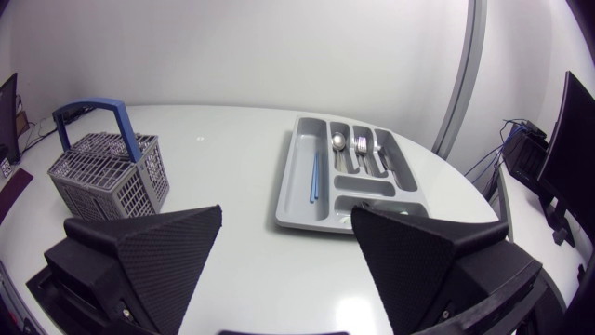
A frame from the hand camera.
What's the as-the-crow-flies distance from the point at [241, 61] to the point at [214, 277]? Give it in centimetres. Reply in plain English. About 68.1 cm apart.
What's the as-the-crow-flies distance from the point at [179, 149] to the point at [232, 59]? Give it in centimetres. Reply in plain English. About 39.1 cm apart.
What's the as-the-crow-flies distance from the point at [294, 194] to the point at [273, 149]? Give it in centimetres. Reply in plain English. About 16.8 cm apart.
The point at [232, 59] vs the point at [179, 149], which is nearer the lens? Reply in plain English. The point at [179, 149], by the look of it.
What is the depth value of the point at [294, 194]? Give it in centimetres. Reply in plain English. I'd say 40.1 cm.
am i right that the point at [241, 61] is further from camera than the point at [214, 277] yes
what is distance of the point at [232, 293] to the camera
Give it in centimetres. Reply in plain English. I'd say 22.6 cm.
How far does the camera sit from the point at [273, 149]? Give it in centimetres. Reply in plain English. About 53.5 cm.
